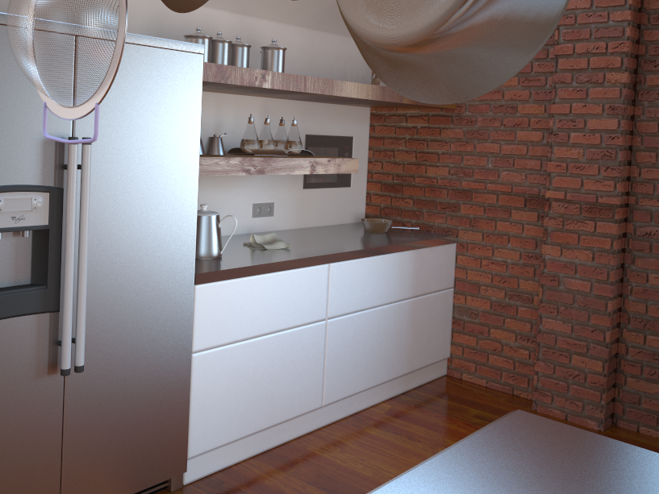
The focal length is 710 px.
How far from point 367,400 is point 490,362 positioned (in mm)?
851

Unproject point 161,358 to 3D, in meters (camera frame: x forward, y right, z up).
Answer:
(2.78, -0.64, -0.42)

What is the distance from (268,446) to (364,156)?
207 centimetres

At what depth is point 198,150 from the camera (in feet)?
9.04

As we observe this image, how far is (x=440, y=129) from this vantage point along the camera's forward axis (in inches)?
171

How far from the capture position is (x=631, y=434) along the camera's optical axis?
3.71 m

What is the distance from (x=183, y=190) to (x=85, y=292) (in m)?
0.54

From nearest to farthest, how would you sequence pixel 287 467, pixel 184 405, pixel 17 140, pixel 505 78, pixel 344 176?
1. pixel 505 78
2. pixel 17 140
3. pixel 184 405
4. pixel 287 467
5. pixel 344 176

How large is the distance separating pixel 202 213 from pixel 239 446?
1022mm

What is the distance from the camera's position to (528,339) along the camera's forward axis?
13.5ft

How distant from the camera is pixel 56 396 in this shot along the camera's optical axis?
2.48 meters

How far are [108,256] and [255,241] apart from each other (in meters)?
1.17

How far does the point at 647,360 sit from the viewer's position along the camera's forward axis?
3673 millimetres

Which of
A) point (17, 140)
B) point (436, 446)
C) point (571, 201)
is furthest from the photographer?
point (571, 201)

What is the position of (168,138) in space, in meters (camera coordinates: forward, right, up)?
(2.64, -0.61, 0.41)

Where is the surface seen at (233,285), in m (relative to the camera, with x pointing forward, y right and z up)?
(3.01, -0.40, -0.16)

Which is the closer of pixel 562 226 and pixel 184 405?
pixel 184 405

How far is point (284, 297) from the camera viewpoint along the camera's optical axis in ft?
10.7

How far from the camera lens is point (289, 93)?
3.37 metres

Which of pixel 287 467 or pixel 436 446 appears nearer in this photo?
pixel 287 467

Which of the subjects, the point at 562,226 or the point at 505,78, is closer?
the point at 505,78

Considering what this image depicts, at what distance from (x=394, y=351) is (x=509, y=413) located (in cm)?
252

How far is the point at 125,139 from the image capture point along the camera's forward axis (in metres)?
2.51
